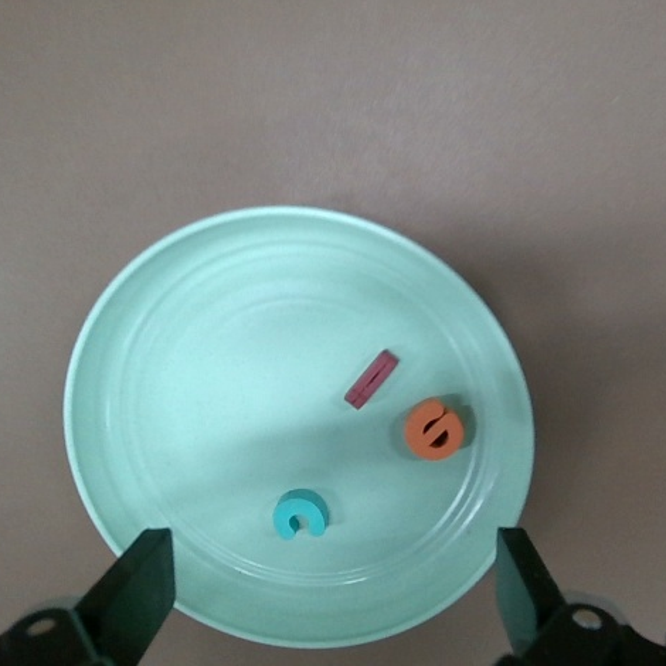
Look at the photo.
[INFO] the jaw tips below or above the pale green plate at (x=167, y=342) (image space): Below.
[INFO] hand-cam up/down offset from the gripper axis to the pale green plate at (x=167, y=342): 51 millimetres up.
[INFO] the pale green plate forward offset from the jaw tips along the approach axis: 79 millimetres.
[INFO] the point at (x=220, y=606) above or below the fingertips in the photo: Below.
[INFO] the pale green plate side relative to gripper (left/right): Left.
